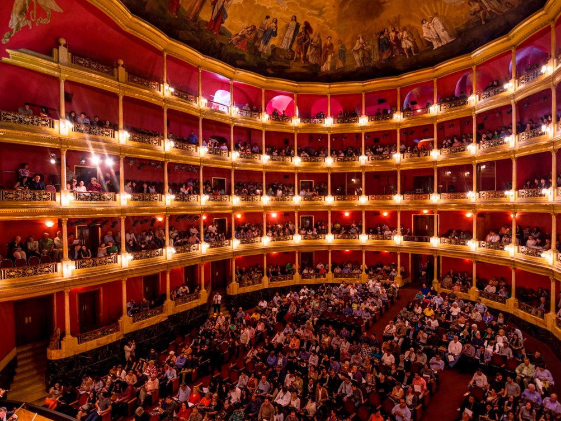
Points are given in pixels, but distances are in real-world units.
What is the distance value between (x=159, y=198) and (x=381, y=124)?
15204 mm

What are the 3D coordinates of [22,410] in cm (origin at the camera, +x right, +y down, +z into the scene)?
(-795, 616, 1053)

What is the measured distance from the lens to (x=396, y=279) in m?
22.1

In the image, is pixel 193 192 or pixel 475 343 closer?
pixel 475 343

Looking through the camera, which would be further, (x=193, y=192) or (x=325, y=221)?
(x=325, y=221)

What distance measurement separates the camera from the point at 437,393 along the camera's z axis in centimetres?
1101

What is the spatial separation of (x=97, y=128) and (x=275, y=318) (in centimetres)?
1216

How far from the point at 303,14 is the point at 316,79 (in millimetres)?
4622

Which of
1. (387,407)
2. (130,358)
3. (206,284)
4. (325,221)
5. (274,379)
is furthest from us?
(325,221)

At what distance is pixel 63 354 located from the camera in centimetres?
1297

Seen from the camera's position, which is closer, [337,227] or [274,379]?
[274,379]

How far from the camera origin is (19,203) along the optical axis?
482 inches

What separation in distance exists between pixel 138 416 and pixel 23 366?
6100mm

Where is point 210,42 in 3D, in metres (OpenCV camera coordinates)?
(-3.99, -9.57, 19.20)

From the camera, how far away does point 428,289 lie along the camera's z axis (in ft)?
65.2

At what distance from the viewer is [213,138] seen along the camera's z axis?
862 inches

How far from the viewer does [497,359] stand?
11331 millimetres

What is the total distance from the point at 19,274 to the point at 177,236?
7878mm

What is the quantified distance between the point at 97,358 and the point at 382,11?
23162 millimetres

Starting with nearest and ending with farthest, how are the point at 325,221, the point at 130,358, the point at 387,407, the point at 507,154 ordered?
the point at 387,407, the point at 130,358, the point at 507,154, the point at 325,221

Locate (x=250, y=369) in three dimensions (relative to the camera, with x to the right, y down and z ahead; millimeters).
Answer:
(-1095, 5956, 12516)

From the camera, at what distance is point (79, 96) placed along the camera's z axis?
50.2 feet

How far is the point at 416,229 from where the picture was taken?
77.7ft
